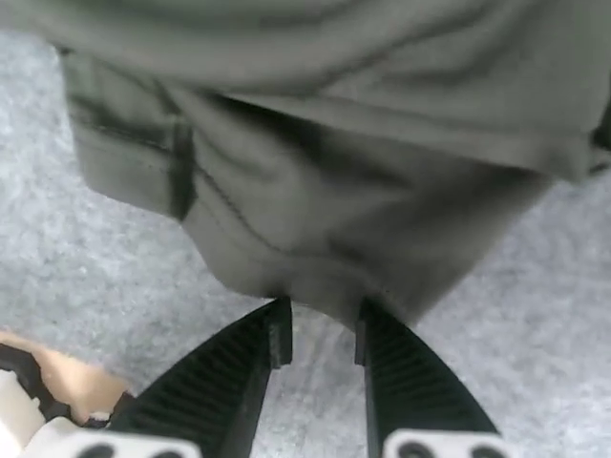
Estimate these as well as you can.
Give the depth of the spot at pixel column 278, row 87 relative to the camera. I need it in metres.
0.100 m

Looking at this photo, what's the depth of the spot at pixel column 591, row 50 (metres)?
0.087 m

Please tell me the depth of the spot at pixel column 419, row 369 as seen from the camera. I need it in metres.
0.095 m

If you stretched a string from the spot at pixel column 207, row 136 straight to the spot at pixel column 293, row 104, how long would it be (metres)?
0.024 m

